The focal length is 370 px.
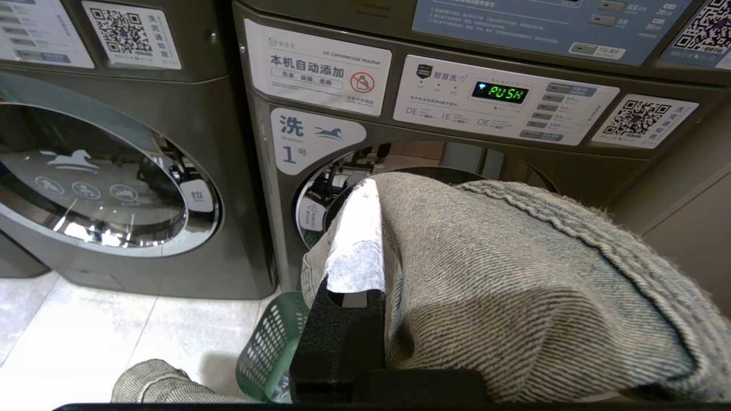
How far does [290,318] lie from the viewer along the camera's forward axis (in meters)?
1.033

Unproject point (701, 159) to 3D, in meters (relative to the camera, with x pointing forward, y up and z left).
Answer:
(0.609, 0.076, -0.558)

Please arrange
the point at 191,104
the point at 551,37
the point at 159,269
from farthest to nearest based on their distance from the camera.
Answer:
1. the point at 159,269
2. the point at 191,104
3. the point at 551,37

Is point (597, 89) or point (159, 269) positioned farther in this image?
point (159, 269)

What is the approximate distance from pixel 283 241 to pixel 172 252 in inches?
11.98

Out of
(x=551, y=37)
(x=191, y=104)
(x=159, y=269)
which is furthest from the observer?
(x=159, y=269)

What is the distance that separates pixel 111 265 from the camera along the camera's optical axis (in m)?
1.031

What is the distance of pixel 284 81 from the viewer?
51.6 cm

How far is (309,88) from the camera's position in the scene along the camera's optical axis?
1.705ft

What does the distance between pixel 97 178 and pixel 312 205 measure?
0.445m

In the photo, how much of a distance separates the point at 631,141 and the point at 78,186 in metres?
1.029

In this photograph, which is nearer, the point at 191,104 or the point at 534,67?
the point at 534,67

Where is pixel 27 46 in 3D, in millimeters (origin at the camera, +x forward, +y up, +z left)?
(503, 217, 463)

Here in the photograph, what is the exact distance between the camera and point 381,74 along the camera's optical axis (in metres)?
0.484

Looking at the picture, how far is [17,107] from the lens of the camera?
610 millimetres

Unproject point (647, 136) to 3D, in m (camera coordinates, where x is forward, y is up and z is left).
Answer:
(0.548, 0.104, -0.421)

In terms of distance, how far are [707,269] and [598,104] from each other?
1.584 ft

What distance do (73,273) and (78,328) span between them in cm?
17.6

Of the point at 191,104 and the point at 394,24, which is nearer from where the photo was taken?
the point at 394,24

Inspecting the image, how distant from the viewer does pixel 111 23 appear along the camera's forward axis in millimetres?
482

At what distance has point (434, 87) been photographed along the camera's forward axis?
0.489m

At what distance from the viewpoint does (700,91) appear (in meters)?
0.484

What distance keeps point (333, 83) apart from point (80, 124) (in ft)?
1.527
